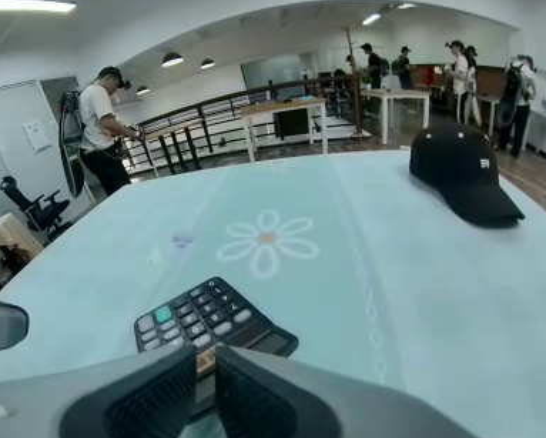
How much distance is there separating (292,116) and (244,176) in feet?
12.018

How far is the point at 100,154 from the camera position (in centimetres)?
122.1

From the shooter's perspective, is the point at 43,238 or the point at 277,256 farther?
the point at 43,238

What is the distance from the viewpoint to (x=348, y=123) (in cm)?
395.2

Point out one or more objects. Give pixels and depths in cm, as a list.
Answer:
- calculator (211, 317): 18.8 cm

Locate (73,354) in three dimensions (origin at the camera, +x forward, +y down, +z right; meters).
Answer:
(0.151, 0.163, -0.226)

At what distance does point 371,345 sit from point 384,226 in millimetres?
195

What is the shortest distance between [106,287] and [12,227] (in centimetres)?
202.1

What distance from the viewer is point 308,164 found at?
0.582 meters

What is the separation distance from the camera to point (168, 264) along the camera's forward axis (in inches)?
11.42

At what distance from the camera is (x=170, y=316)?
190 mm

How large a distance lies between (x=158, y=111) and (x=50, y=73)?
367.4cm

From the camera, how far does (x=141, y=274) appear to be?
27.2 cm

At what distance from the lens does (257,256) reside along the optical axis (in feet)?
0.965

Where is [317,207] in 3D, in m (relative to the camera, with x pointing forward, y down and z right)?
(0.391, -0.020, 0.078)

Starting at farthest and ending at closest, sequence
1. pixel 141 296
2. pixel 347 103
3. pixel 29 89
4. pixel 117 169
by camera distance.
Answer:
pixel 347 103
pixel 29 89
pixel 117 169
pixel 141 296

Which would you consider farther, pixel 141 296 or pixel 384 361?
pixel 141 296

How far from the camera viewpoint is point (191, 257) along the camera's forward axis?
301 mm
